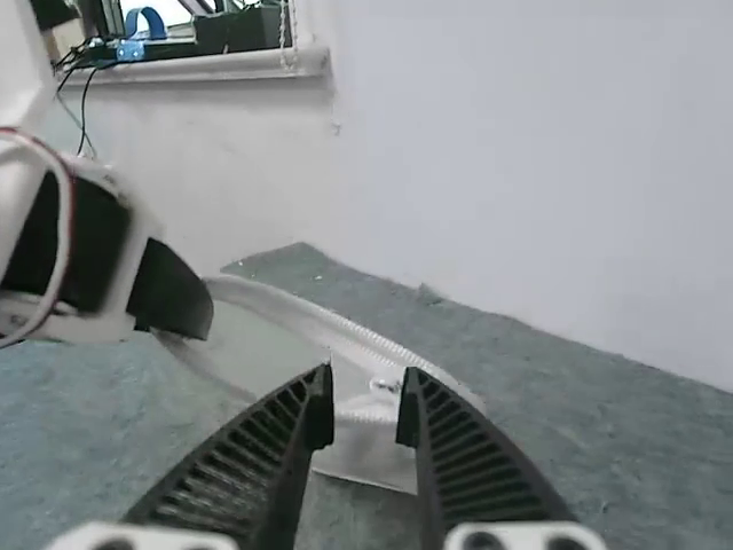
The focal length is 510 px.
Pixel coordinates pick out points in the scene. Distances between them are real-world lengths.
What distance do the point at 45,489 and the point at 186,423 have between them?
95mm

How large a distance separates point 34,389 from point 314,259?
1.062 feet

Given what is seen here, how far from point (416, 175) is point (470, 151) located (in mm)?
73

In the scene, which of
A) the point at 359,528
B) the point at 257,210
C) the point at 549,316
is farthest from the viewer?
the point at 257,210

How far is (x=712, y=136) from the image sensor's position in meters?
0.350

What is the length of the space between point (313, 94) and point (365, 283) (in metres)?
0.233

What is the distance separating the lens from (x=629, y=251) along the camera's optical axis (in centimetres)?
41.5

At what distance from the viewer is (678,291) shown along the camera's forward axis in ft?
1.304

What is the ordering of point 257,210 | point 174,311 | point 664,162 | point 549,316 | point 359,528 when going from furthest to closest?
point 257,210 → point 549,316 → point 664,162 → point 359,528 → point 174,311

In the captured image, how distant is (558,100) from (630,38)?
6.6 centimetres

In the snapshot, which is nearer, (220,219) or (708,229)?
(708,229)

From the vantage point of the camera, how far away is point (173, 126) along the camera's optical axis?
880 mm

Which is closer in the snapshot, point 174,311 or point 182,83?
point 174,311

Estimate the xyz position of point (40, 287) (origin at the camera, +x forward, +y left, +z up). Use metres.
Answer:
(0.129, 0.084, -0.003)

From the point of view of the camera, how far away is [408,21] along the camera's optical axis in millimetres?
490

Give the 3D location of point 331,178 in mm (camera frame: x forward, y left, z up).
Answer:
(638, 57, 121)

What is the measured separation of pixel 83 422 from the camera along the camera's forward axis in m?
0.393

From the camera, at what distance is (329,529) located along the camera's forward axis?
30.0 centimetres

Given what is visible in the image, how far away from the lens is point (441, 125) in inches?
19.72

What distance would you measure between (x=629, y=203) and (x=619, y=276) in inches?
2.43

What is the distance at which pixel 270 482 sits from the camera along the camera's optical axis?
87 mm

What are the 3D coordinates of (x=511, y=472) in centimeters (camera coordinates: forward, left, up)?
(8.9, -2.3, -3.4)
